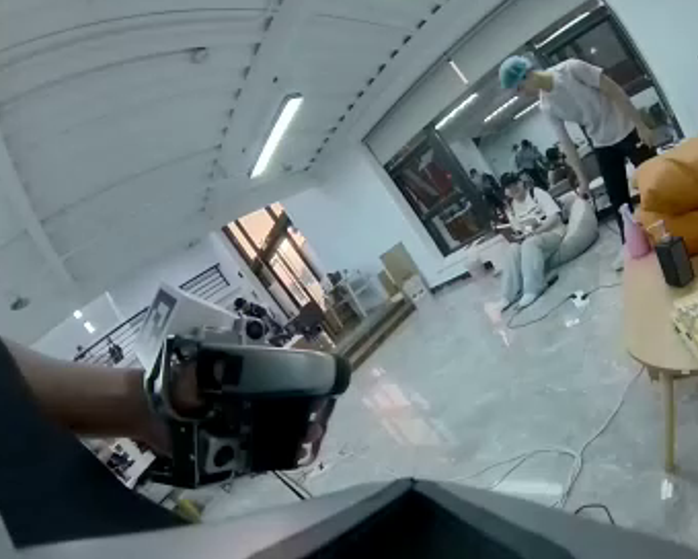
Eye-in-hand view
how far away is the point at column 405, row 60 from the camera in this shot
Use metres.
approx. 3.610m
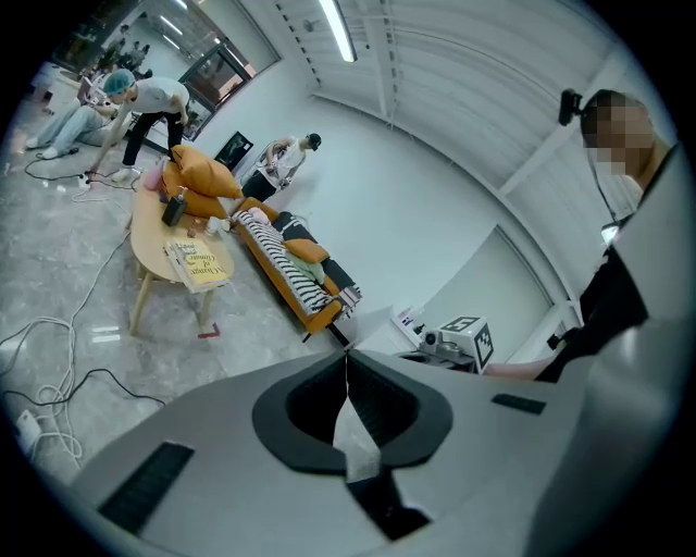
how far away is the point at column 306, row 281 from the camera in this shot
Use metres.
approx. 1.596m
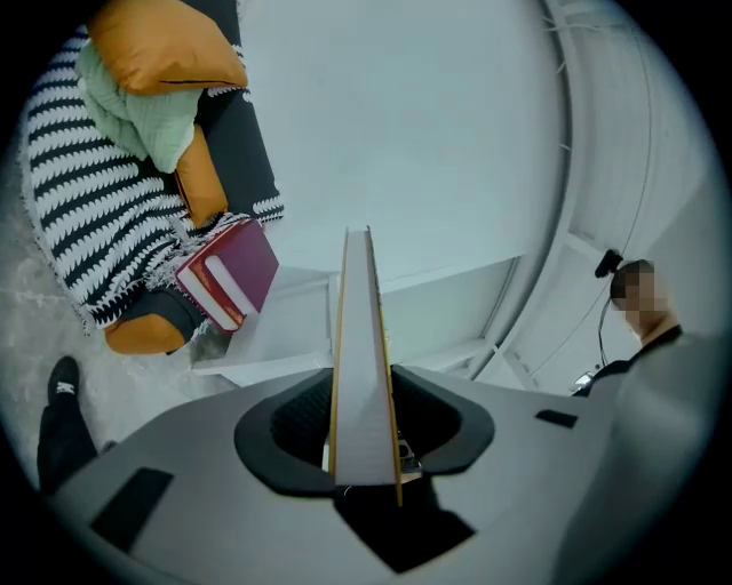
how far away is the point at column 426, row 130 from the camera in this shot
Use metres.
approx. 0.612m
